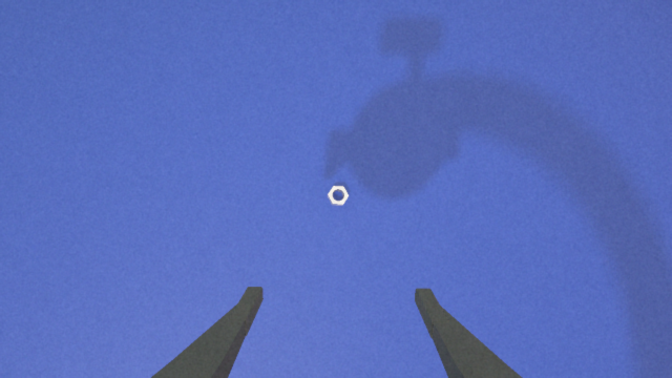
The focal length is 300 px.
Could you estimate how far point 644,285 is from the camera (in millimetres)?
292

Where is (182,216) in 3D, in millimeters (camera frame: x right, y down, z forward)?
(-131, 24, 258)

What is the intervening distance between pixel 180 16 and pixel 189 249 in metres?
0.23

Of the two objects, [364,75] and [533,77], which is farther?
[533,77]

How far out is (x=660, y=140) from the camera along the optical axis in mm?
333

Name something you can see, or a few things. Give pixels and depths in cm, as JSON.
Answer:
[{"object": "nut", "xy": [340, 190], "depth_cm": 27.3}]

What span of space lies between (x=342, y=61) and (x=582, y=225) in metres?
0.29

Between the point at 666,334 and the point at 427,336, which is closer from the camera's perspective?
the point at 427,336

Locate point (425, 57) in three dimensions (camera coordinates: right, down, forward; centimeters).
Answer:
(9.6, -14.0, 32.3)

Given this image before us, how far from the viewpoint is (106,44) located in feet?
0.94

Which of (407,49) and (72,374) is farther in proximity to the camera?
(407,49)

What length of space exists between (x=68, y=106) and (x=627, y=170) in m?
0.55

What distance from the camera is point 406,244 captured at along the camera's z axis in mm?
274

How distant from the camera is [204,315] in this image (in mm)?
242

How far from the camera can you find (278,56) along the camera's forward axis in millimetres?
303

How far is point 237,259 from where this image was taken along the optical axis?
0.836ft

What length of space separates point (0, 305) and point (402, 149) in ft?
1.14

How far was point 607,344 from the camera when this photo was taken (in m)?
0.27
